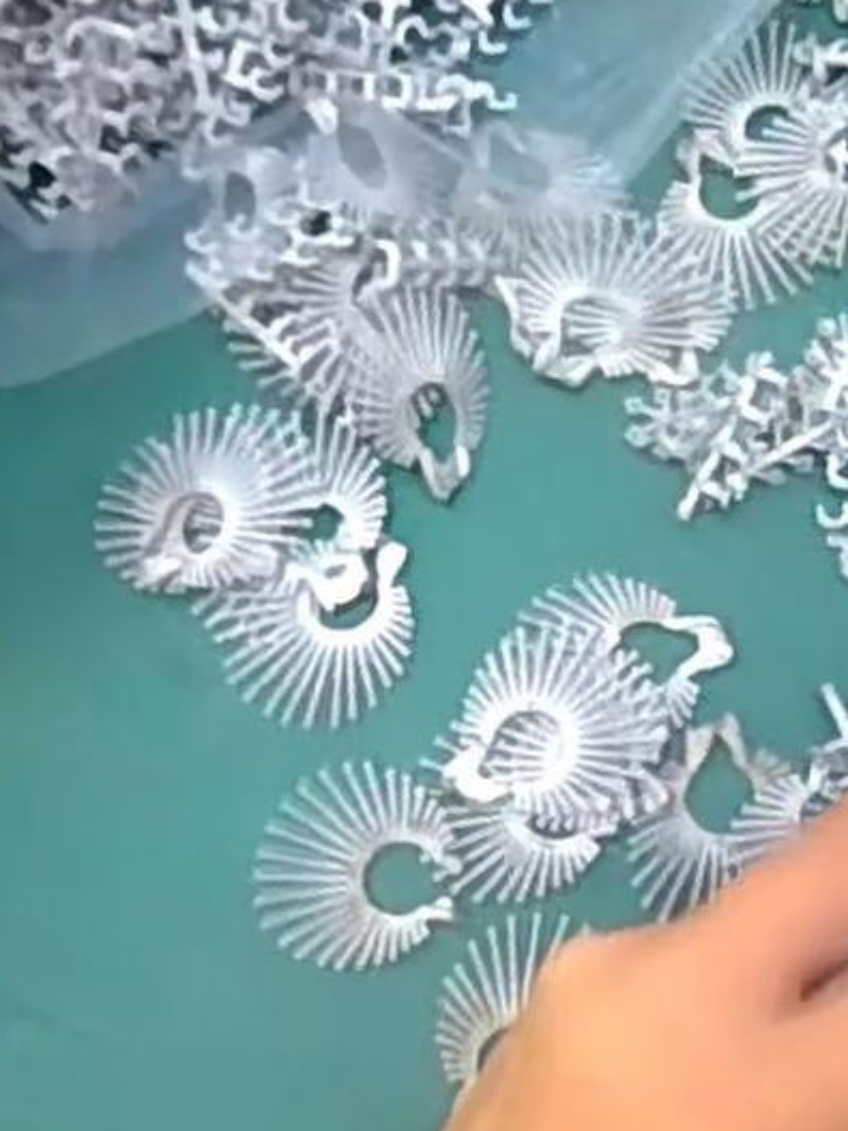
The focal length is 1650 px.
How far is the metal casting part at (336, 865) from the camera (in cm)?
33.3
